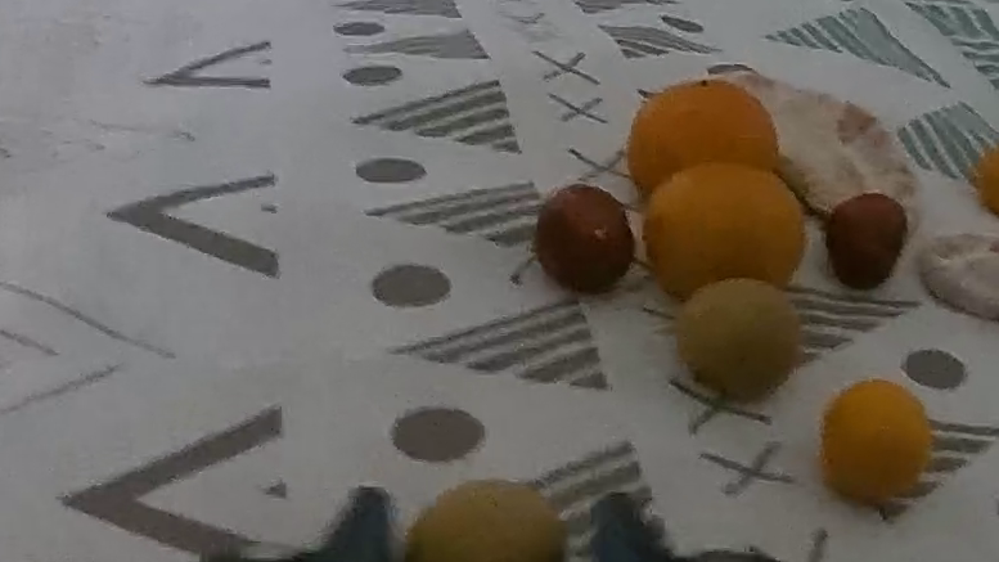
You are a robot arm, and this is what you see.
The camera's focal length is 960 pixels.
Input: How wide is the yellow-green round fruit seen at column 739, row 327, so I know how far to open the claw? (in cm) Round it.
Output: Close to 3 cm.
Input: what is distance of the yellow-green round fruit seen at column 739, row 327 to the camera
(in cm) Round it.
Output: It's roughly 20 cm from the lens.
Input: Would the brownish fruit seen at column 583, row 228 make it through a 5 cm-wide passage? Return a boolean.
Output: True
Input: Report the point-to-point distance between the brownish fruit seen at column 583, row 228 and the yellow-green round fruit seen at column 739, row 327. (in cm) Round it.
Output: approx 4 cm
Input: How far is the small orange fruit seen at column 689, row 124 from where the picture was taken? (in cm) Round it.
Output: Its depth is about 25 cm.
